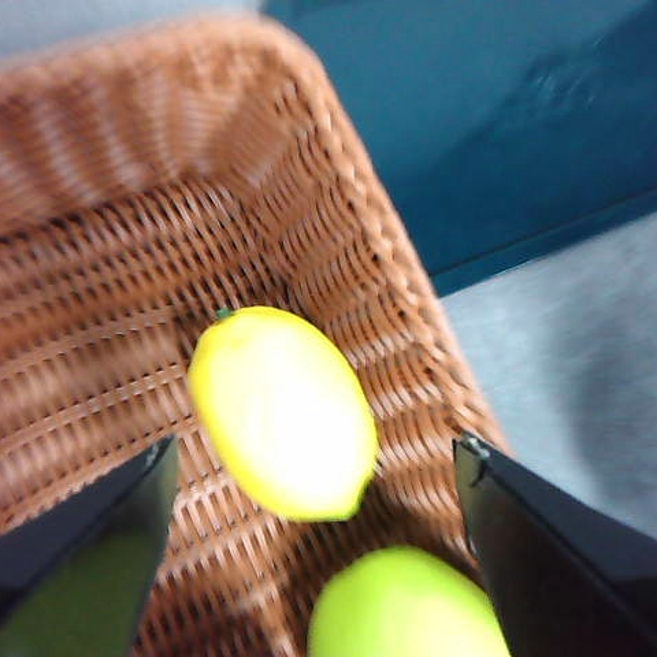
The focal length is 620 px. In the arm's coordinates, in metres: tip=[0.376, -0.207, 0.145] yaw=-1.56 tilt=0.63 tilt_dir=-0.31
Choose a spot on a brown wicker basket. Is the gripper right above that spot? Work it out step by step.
Brown wicker basket: pixel (77, 247)
Going straight down, the gripper lands at: (271, 463)
Error right in the image ≈ -0.070 m
Error up in the image ≈ 0.085 m
Image right, in the arm's axes = (cos(yaw), sin(yaw)) = (cos(-1.56), sin(-1.56)) = (0.011, -1.000)
Image up, in the arm's axes = (-sin(yaw), cos(yaw)) = (1.000, 0.011)
Move = error right × image right + error up × image up = -0.070 × (0.011, -1.000) + 0.085 × (1.000, 0.011) = (0.084, 0.071) m
Target = tip + move = (0.376, -0.207) + (0.084, 0.071) = (0.460, -0.136) m
Distance to move = √(0.084² + 0.071²) = 0.110 m
Lined up (within 0.02 m)? 0.110 ≥ 0.02, so no
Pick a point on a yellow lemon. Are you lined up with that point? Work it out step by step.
Yellow lemon: pixel (282, 412)
Going straight down, the gripper lands at: (271, 463)
Error right in the image ≈ 0.003 m
Error up in the image ≈ 0.016 m
Image right, in the arm's axes = (cos(yaw), sin(yaw)) = (cos(-1.56), sin(-1.56)) = (0.011, -1.000)
Image up, in the arm's axes = (-sin(yaw), cos(yaw)) = (1.000, 0.011)
Move = error right × image right + error up × image up = 0.003 × (0.011, -1.000) + 0.016 × (1.000, 0.011) = (0.016, -0.003) m
Target = tip + move = (0.376, -0.207) + (0.016, -0.003) = (0.392, -0.210) m
Distance to move = √(0.016² + (-0.003)²) = 0.016 m
Lined up (within 0.02 m)? 0.016 < 0.02, so yes
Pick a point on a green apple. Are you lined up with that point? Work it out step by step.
Green apple: pixel (404, 602)
Going straight down, the gripper lands at: (271, 463)
Error right in the image ≈ 0.040 m
Error up in the image ≈ -0.040 m
Image right, in the arm's axes = (cos(yaw), sin(yaw)) = (cos(-1.56), sin(-1.56)) = (0.011, -1.000)
Image up, in the arm's axes = (-sin(yaw), cos(yaw)) = (1.000, 0.011)
Move = error right × image right + error up × image up = 0.040 × (0.011, -1.000) + (-0.040) × (1.000, 0.011) = (-0.040, -0.040) m
Target = tip + move = (0.376, -0.207) + (-0.040, -0.040) = (0.336, -0.247) m
Distance to move = √((-0.040)² + (-0.040)²) = 0.057 m
Lined up (within 0.02 m)? 0.057 ≥ 0.02, so no
